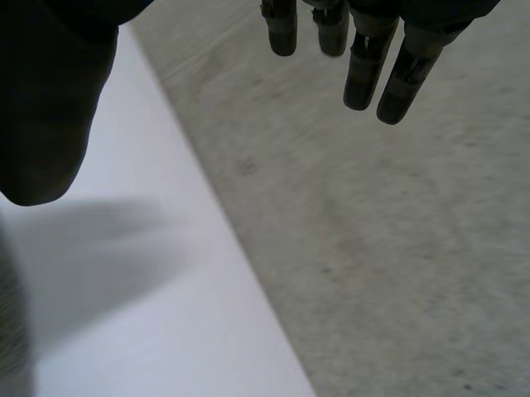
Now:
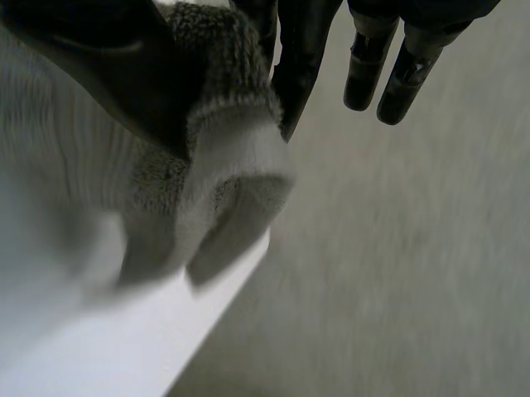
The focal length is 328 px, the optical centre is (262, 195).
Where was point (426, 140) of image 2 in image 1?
[506, 275]
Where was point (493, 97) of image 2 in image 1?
out of view
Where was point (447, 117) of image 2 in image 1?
[525, 245]
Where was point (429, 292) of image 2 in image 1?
out of view
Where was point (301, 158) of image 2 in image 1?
[355, 315]
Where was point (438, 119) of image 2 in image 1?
[514, 249]
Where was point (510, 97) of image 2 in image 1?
out of view
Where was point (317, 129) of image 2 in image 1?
[367, 278]
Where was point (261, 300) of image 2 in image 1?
out of view
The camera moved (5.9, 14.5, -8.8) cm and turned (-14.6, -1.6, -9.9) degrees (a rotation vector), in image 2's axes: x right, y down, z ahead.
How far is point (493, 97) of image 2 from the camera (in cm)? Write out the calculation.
Same point in image 1: out of view, so can't triangulate
Estimated depth: about 49.7 cm
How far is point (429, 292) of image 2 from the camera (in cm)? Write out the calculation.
Same point in image 1: out of view, so can't triangulate
Estimated depth: about 59.3 cm
